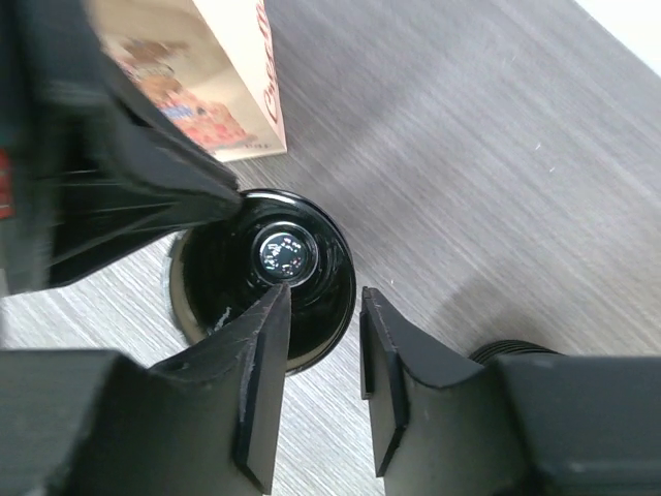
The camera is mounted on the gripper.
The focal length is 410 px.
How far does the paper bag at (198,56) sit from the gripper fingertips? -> about 12.2 centimetres
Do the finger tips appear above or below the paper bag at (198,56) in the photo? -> below
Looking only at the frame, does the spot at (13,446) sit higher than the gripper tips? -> no
